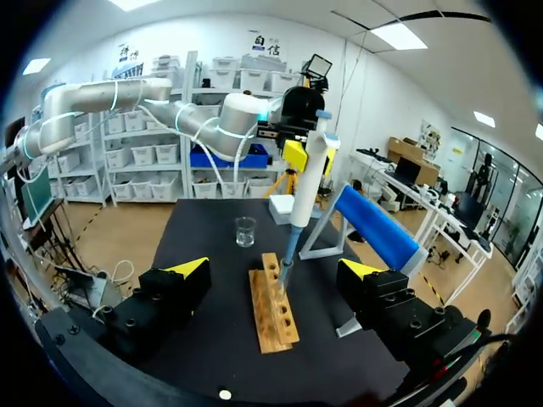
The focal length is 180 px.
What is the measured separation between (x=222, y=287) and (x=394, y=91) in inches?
147.86

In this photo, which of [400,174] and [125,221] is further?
[400,174]

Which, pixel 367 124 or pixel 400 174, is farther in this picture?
pixel 367 124

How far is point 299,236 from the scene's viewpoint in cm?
66.3

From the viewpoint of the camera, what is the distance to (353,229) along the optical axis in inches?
79.33

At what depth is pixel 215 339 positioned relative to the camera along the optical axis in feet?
0.943

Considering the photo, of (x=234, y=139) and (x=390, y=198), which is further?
(x=390, y=198)

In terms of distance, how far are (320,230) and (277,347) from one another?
34.1cm

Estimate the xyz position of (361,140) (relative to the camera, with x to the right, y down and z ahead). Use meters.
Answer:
(1.480, -0.994, 2.693)

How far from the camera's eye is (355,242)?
1842 millimetres

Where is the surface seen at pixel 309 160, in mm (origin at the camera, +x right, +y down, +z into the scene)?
(38, -42, 192)

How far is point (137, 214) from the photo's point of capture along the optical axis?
172.0 centimetres

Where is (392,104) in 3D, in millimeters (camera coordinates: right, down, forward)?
(2174, -1741, 2458)

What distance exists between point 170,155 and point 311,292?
197.3cm

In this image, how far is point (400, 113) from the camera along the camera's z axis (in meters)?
2.571

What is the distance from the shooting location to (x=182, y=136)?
161.5 cm

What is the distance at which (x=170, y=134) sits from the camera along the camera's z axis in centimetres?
195.4

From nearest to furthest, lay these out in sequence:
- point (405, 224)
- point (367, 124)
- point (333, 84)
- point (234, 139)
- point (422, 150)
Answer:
point (234, 139), point (333, 84), point (405, 224), point (367, 124), point (422, 150)

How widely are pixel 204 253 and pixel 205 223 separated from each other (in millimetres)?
162

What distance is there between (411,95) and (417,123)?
0.654m

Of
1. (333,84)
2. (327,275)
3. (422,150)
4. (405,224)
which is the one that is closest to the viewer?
(327,275)

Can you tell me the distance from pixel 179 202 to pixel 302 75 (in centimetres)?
170.8

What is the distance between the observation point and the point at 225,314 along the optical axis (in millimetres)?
354
